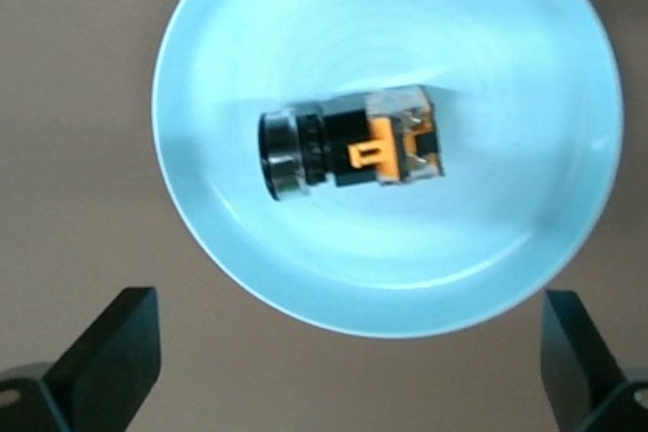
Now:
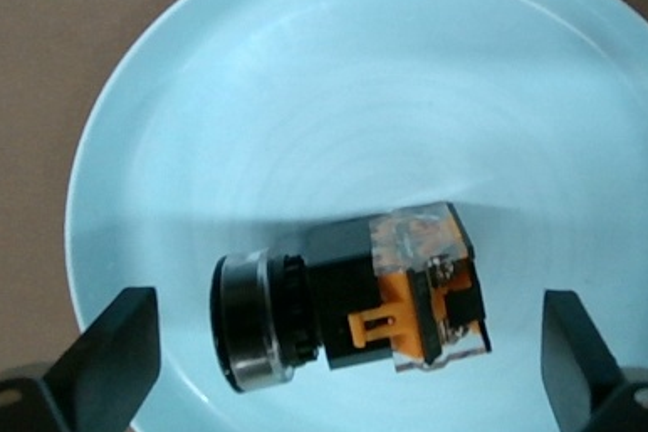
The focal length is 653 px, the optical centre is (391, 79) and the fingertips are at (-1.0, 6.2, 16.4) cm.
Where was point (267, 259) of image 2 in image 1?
[295, 114]
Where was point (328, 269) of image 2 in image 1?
[336, 118]
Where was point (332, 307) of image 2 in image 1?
[337, 141]
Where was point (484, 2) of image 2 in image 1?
out of view
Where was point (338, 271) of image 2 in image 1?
[343, 118]
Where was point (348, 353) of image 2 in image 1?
[348, 172]
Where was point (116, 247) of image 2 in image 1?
[186, 112]
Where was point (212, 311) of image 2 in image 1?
[259, 145]
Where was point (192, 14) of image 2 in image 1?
out of view
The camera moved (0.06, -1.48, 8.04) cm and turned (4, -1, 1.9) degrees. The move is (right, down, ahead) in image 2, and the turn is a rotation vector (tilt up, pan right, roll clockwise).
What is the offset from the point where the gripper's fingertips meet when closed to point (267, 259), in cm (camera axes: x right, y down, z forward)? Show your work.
In image 1: (295, 114)
Lens distortion: small
Without the rotation = (295, 114) rotated by (-4, 1, -1.9) degrees = (308, 163)
Disparity in y = 163 - 259 = -96 px
Pixels from centre = 163 - 79 = 84 px
Depth = (focal length × move down - pixels from centre × move ahead) / disparity = (653 × (-1.48) - 84 × 8.04) / (-96) = (-966.44 - 675.36) / (-96) = -1641.8 / (-96) = 17.1 cm
Right of the camera = (x - centre x) × depth / focal length = (267 - 391) × 17.1 / 653 = -3.2 cm
Down from the camera = (y - centre y) × depth / focal length = (259 - 79) × 17.1 / 653 = 4.7 cm
Offset = (right, down, depth) - fingertips = (-3.2, 4.7, 17.1) - (-1.0, 6.2, 16.4) = (-2.2, -1.5, 0.7) cm
Between the fingers? maybe
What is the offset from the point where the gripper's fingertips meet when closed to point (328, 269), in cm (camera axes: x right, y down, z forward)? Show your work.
In image 1: (336, 118)
Lens distortion: small
Without the rotation = (336, 118) rotated by (-4, 1, -1.9) degrees = (349, 166)
Disparity in y = 166 - 269 = -103 px
Pixels from centre = 166 - 79 = 87 px
Depth = (focal length × move down - pixels from centre × move ahead) / disparity = (653 × (-1.48) - 87 × 8.04) / (-103) = (-966.44 - 699.48) / (-103) = -1665.92 / (-103) = 16.2 cm
Right of the camera = (x - centre x) × depth / focal length = (328 - 391) × 16.2 / 653 = -1.6 cm
Down from the camera = (y - centre y) × depth / focal length = (269 - 79) × 16.2 / 653 = 4.7 cm
Offset = (right, down, depth) - fingertips = (-1.6, 4.7, 16.2) - (-1.0, 6.2, 16.4) = (-0.6, -1.5, -0.2) cm
Between the fingers? maybe
